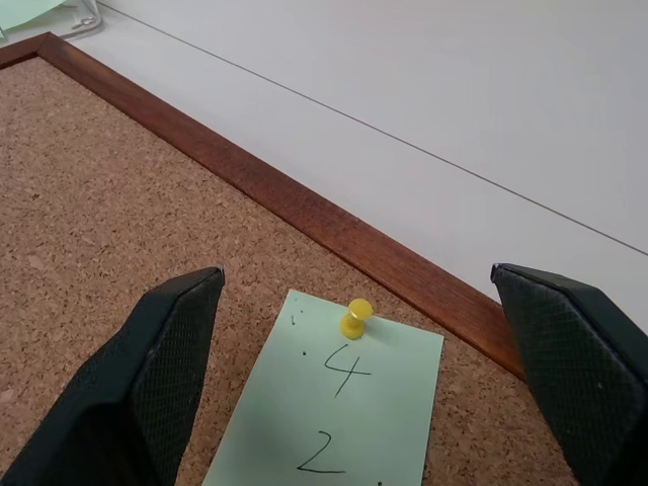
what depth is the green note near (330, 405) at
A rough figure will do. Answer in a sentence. The range from the camera to the green note near (330, 405) is 107 millimeters.
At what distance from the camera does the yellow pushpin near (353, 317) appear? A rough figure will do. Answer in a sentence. The z-distance from the camera to the yellow pushpin near (353, 317) is 115 millimeters.
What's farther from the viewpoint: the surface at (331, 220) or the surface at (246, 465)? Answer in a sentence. Checking the surface at (331, 220) against the surface at (246, 465), the farther from the camera turns out to be the surface at (331, 220).
